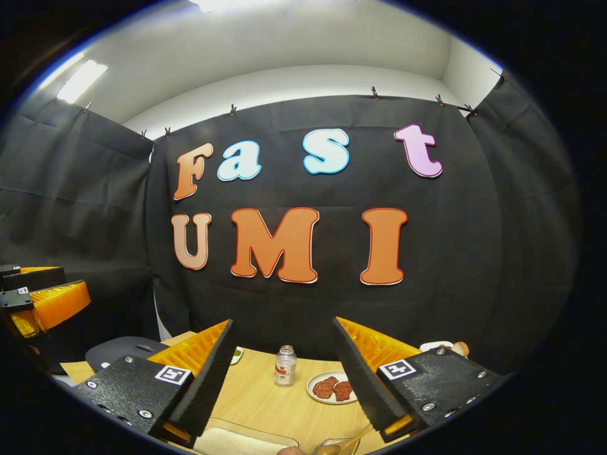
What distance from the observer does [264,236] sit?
0.796m

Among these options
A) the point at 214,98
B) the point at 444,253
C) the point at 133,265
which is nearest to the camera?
the point at 444,253

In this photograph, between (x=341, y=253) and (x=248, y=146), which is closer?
(x=341, y=253)

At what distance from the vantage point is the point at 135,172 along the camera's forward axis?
84.9 centimetres

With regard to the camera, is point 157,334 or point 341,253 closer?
point 341,253

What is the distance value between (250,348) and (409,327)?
0.712 metres

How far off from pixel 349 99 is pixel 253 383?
1389 mm

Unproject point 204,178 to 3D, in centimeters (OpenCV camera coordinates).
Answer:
(-48.7, -28.3, 90.0)

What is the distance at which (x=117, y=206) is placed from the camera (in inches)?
28.37

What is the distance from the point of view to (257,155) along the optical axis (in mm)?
839

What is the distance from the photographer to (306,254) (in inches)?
29.70

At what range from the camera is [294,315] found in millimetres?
742

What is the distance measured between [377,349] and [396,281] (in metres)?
0.667

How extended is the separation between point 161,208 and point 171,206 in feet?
0.200

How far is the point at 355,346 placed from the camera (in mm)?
100

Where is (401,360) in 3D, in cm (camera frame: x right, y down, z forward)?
(5.3, 7.5, 7.2)

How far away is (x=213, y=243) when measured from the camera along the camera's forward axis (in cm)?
85.3

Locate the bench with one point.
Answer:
(264,398)
